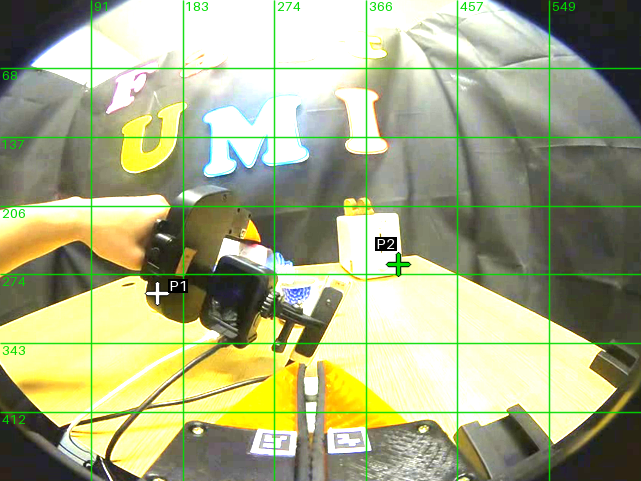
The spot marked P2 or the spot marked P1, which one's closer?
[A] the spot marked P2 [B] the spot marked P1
B
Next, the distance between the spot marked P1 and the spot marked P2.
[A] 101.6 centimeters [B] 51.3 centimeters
B
